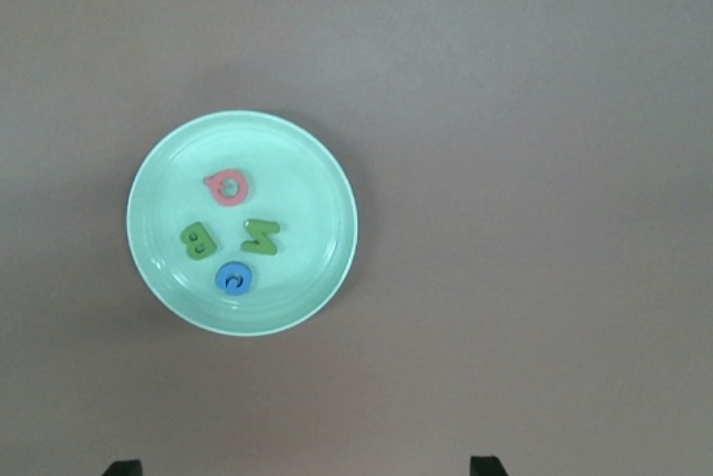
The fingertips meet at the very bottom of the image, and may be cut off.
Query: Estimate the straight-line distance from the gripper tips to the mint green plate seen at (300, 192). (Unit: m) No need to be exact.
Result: 0.35m
